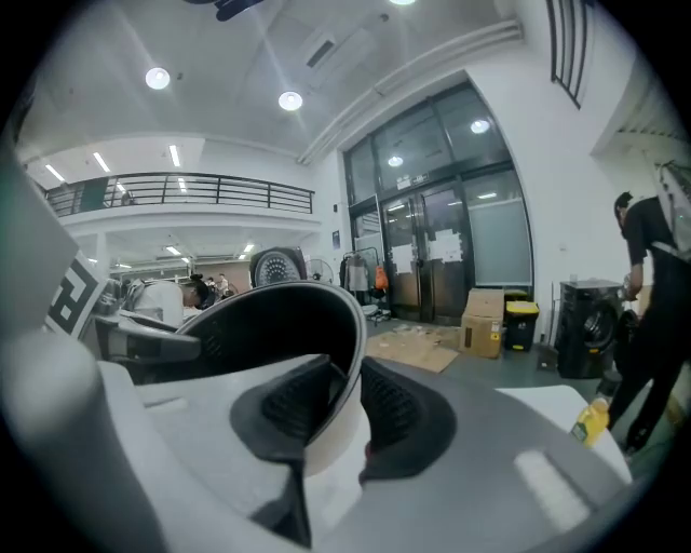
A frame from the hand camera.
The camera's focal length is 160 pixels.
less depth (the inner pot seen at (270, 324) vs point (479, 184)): The inner pot seen at (270, 324)
